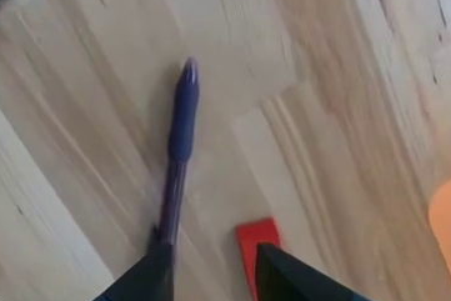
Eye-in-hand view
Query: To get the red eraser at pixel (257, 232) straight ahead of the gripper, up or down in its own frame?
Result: Down.
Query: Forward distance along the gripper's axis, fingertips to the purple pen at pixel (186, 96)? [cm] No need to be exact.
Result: Roughly 9 centimeters.
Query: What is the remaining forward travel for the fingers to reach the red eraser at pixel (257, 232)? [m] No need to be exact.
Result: Roughly 0.09 meters.
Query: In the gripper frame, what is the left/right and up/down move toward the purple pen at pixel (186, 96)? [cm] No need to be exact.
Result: 1 centimeter to the left / 3 centimeters up.
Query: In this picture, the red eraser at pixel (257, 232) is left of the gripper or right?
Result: Right.
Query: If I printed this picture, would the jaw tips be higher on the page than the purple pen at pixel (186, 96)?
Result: No.
